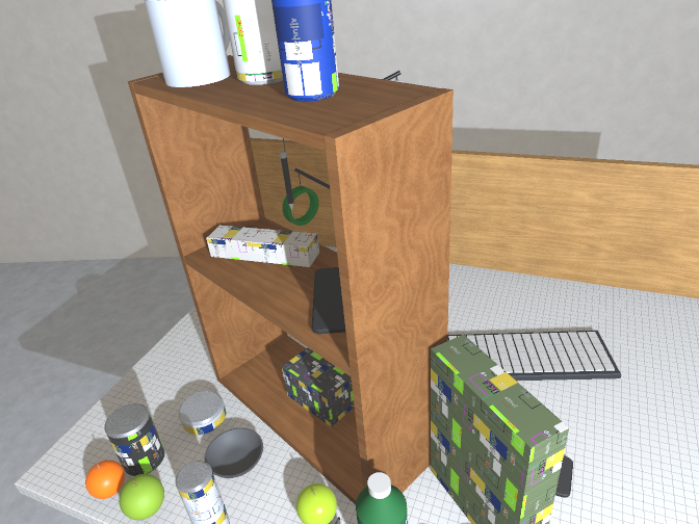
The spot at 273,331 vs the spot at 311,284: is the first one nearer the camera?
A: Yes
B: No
B
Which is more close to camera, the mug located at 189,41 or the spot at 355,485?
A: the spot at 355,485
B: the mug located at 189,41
B
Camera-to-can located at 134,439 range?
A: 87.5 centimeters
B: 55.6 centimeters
A
